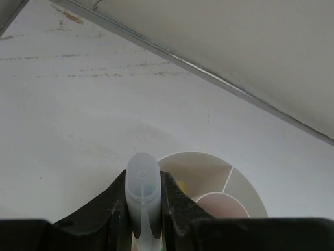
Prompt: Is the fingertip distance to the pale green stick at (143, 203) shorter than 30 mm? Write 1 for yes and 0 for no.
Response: 0

